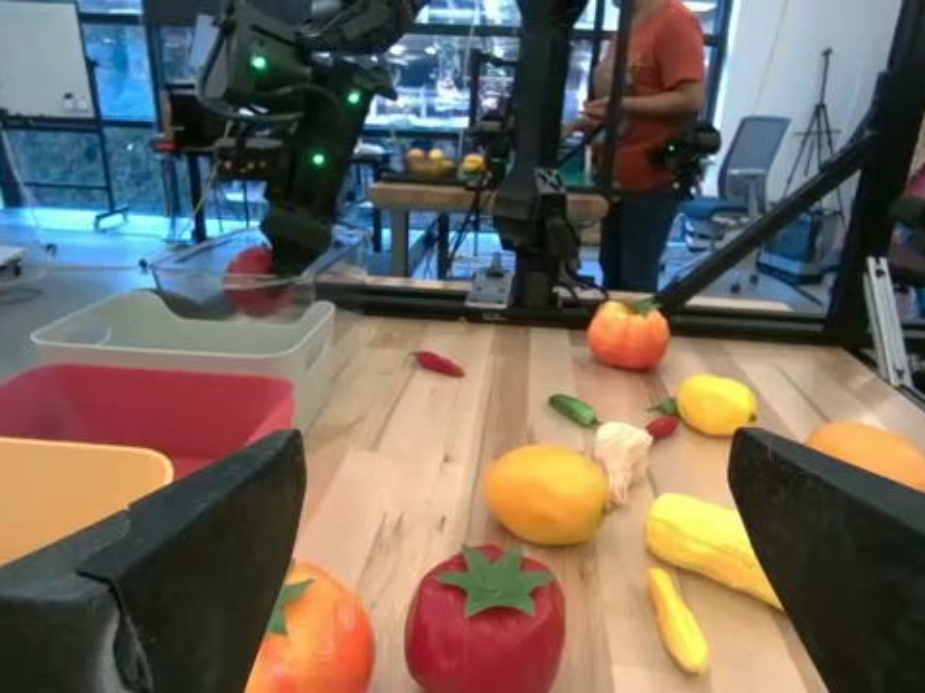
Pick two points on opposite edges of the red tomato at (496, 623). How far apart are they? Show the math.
Physical size ~ 6.2 cm
Edge pixels: (407, 623), (563, 623)
Size in the image = 563 - 407 = 156 px
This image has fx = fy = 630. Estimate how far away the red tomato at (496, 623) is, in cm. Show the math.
Distance from the camera = focal length * physical size / size in the image = 630 * 6.2 / 156 = 25.0 cm
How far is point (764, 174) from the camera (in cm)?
373.7
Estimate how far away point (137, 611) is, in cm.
6.2
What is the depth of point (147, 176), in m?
4.353
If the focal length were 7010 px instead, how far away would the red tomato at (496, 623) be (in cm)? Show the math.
Distance from the camera = focal length * physical size / size in the image = 7010 * 6.2 / 156 = 278.6 cm
